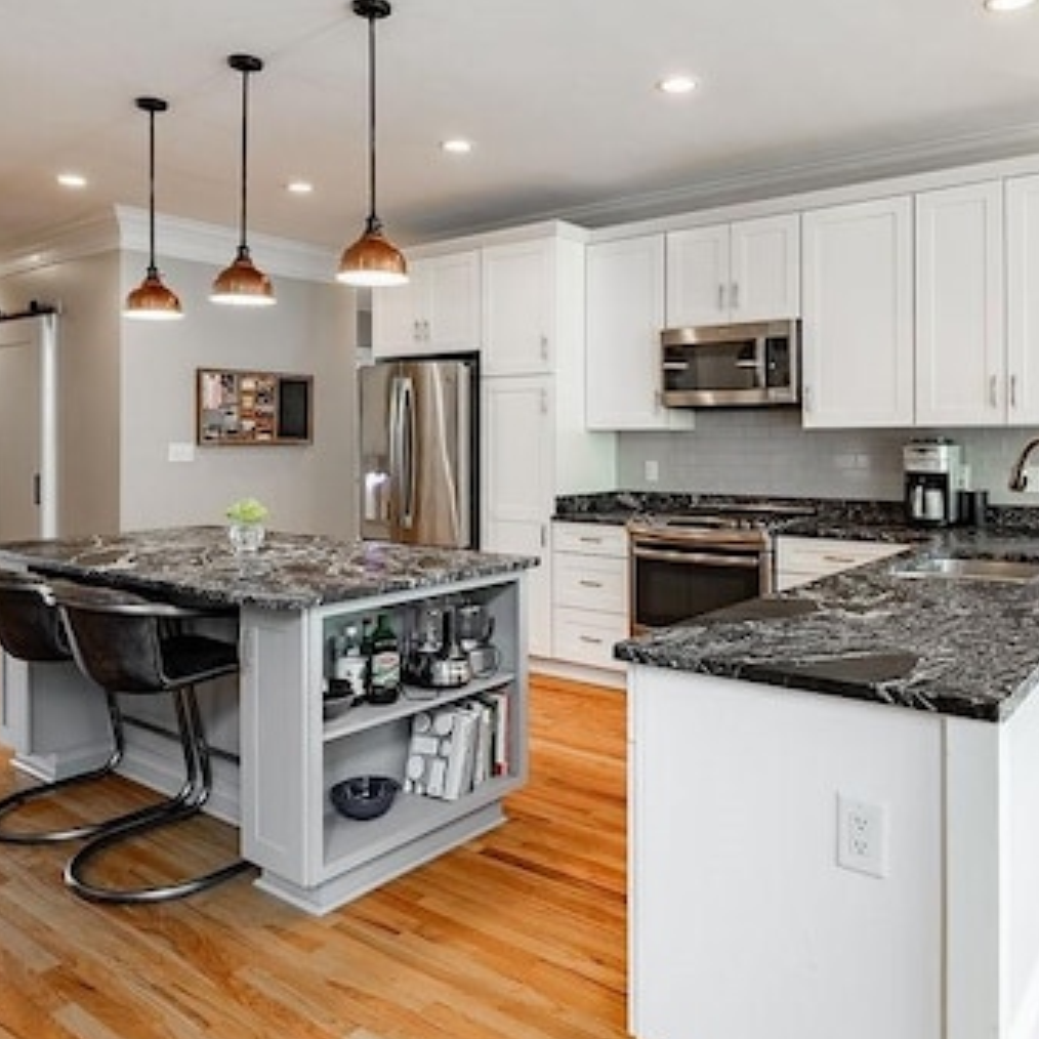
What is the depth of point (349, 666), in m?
2.777
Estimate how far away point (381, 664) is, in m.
2.830
